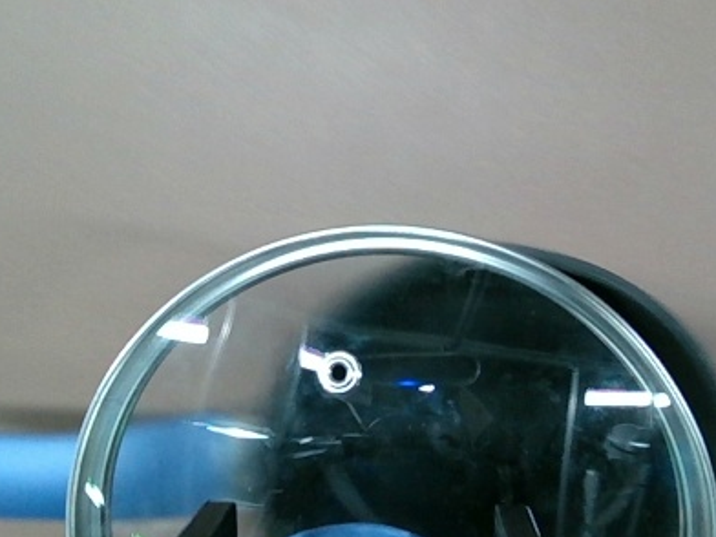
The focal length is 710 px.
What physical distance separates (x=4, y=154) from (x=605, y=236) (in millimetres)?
275

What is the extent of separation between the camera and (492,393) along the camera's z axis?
0.742 feet

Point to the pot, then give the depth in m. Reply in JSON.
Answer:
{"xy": [682, 357], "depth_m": 0.308}

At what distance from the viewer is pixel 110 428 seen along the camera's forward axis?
20.3cm

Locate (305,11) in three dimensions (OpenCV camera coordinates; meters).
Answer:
(-0.022, -0.111, 0.309)

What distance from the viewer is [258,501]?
247 mm

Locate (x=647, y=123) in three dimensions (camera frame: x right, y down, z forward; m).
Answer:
(0.125, -0.063, 0.297)

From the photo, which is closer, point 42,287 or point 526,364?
point 526,364

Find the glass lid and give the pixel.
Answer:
(404, 353)

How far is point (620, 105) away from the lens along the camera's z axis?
0.977 ft

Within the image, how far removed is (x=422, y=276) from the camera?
26.4 centimetres

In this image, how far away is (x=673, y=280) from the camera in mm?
304

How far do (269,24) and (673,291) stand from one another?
8.40 inches

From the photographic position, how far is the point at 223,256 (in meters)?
0.328

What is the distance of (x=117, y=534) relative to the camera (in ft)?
0.688

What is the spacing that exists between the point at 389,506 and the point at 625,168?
0.176 m

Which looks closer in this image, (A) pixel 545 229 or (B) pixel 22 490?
(B) pixel 22 490

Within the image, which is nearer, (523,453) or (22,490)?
(523,453)

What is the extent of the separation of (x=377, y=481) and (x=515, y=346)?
63mm
